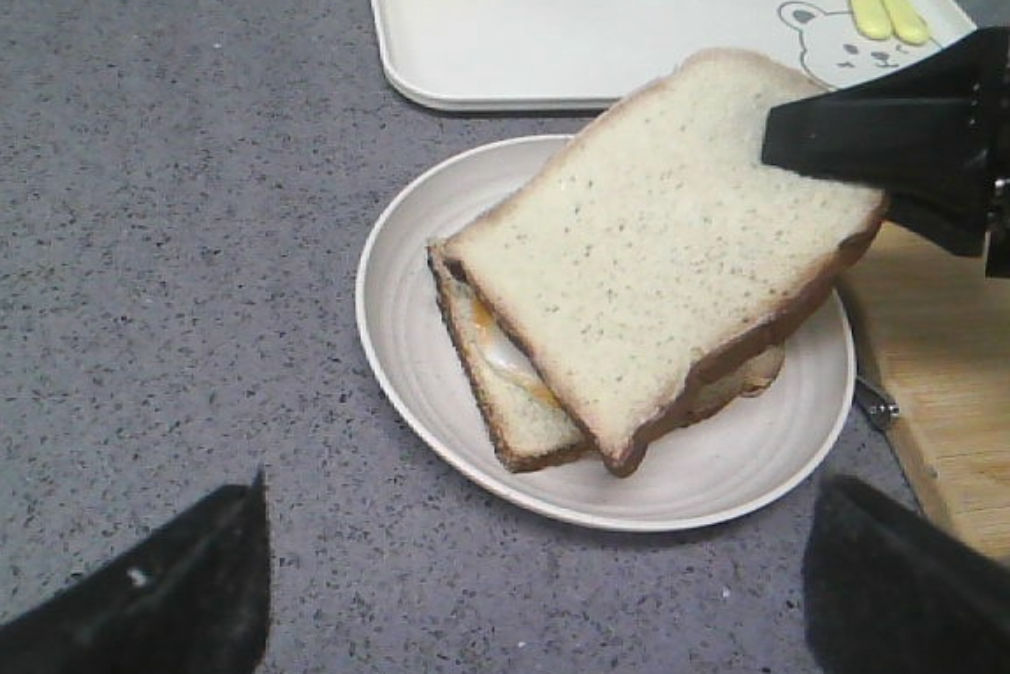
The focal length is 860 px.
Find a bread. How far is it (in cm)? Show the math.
Location: (657, 257)
Endpoints: (588, 125), (767, 345)
Apparent span = √((767 - 588)² + (345 - 125)²) = 284 px
Actual span ≈ 10.3 cm
Depth = focal length · actual span / apparent span = 860 · 10.3 / 284 = 31.2 cm
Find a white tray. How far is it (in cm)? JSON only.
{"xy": [500, 29], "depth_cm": 49.0}
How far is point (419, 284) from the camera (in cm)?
35.9
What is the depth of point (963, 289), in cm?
39.5
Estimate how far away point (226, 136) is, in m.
0.404
